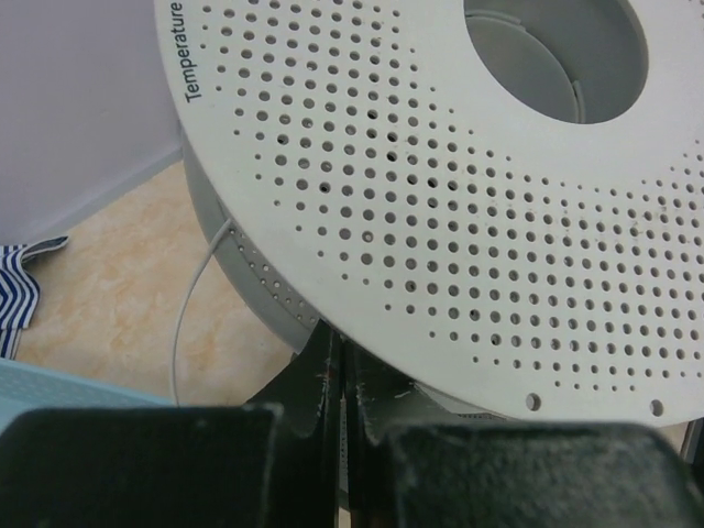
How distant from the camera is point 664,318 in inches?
4.27

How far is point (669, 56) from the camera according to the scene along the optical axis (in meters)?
0.132

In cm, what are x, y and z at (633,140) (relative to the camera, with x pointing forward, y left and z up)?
(12.0, -7.1, 3.1)

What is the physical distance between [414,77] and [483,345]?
6.2 centimetres

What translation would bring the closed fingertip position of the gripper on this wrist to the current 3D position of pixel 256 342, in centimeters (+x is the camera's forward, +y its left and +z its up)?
(36.8, 10.2, -6.6)

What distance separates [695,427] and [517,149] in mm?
549

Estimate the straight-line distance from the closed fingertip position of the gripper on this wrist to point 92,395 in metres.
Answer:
0.345

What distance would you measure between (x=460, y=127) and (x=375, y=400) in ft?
0.209

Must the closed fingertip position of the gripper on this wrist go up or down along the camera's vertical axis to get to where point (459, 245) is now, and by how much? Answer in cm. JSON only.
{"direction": "up", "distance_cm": 2.3}

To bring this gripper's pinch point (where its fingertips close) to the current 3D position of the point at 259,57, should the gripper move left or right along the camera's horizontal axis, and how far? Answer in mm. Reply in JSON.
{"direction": "left", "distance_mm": 18}

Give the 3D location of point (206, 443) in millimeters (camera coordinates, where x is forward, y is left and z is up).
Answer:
(32, 10, -12)

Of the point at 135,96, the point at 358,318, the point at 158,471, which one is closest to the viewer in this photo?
the point at 158,471

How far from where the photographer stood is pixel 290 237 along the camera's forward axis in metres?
0.093

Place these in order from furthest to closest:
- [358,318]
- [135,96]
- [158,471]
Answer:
[135,96], [358,318], [158,471]

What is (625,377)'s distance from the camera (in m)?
0.102

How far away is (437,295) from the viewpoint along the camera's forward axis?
0.315 feet

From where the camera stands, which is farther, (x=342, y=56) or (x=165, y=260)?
(x=165, y=260)

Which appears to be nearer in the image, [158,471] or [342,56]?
[158,471]

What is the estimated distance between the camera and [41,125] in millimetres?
536

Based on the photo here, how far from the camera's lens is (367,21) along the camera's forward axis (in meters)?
0.110

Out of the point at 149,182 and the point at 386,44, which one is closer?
the point at 386,44

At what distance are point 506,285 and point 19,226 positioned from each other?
0.648m

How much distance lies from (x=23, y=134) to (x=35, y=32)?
11.2 centimetres

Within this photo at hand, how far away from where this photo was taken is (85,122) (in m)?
0.577

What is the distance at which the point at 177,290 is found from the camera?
547 millimetres

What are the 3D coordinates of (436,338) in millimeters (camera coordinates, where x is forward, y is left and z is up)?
(94, -17, -15)
